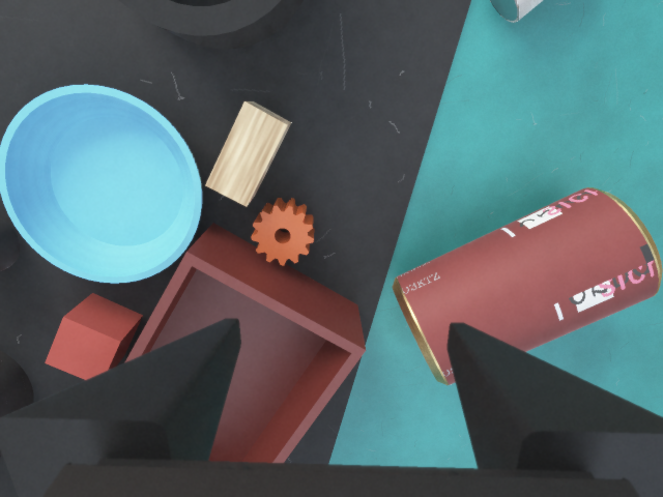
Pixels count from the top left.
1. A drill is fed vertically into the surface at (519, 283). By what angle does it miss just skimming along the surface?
Roughly 58 degrees.
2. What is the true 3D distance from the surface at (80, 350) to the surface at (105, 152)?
Roughly 0.11 metres.
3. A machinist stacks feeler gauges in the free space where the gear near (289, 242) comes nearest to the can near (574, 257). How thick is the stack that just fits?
Roughly 0.05 metres.
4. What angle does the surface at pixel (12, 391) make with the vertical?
Roughly 7 degrees.
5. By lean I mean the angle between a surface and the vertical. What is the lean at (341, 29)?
Roughly 90 degrees.
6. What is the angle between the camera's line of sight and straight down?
Roughly 18 degrees.
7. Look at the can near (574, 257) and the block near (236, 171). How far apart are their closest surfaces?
Roughly 0.09 metres.
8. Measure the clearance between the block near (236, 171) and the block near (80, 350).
Roughly 0.10 metres.
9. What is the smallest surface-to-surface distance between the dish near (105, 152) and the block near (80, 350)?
Roughly 0.02 metres.
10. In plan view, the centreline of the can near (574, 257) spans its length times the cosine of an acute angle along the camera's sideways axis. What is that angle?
Roughly 27 degrees.
